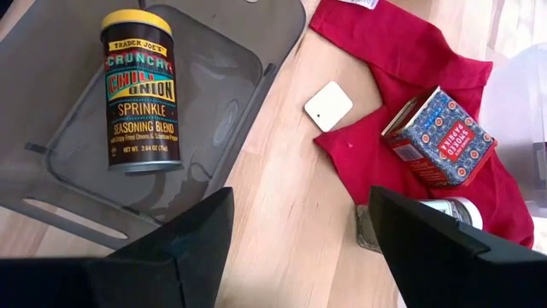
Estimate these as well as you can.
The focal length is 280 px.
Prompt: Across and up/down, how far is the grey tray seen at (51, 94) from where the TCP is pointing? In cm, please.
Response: Left 18.8 centimeters; up 2.4 centimeters.

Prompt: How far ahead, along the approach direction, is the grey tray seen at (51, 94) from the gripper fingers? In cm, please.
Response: 12.5 centimeters.

